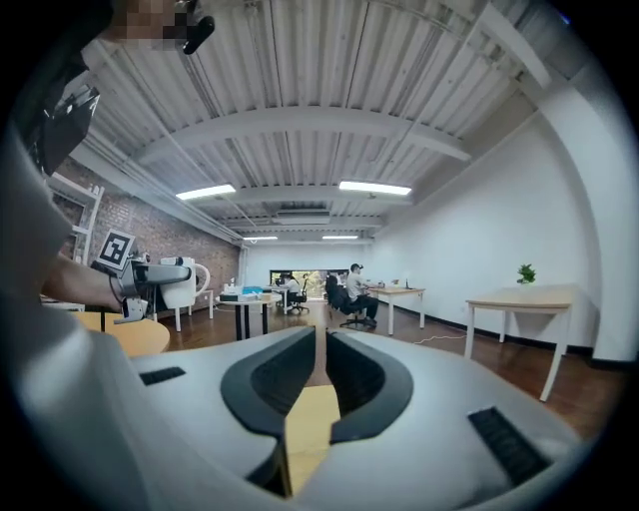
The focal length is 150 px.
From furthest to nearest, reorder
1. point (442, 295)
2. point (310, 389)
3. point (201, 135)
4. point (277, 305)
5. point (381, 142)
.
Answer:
point (277, 305)
point (442, 295)
point (381, 142)
point (201, 135)
point (310, 389)

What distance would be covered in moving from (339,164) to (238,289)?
2578 mm

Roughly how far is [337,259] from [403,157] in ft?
12.55

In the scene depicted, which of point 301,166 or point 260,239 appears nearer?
point 301,166

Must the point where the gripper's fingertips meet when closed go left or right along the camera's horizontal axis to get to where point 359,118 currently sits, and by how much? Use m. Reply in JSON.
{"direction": "right", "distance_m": 0.431}

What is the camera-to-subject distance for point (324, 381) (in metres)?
1.21

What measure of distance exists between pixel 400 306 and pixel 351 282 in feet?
6.65

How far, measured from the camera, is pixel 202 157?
5.932ft

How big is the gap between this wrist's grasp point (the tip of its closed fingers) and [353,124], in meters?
1.92

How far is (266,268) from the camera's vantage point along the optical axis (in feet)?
16.77

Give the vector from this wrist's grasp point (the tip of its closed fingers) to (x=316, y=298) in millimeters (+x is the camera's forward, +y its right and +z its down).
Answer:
(4954, -170, 1519)

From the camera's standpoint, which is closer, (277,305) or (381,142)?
(381,142)

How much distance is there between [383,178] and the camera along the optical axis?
2659 millimetres

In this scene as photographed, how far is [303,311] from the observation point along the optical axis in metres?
4.09

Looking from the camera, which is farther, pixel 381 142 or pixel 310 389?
pixel 381 142

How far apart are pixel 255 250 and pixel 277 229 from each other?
1.20m

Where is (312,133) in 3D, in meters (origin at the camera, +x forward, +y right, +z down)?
(1.711, -0.122, -1.594)

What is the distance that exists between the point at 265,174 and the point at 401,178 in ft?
8.56

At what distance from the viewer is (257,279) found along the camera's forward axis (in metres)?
5.05

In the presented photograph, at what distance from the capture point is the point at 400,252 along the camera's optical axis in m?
3.67

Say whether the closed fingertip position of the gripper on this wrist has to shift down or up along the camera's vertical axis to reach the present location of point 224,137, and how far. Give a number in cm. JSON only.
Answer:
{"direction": "up", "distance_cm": 137.1}

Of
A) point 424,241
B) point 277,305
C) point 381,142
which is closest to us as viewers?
point 381,142

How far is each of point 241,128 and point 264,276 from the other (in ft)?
14.92

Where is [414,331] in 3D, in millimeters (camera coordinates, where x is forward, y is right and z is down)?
(2140, 1566, 1322)

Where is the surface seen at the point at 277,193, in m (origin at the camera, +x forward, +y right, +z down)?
(2.840, -0.876, -1.192)

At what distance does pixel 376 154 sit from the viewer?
6.756ft

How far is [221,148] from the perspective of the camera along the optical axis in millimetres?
1740
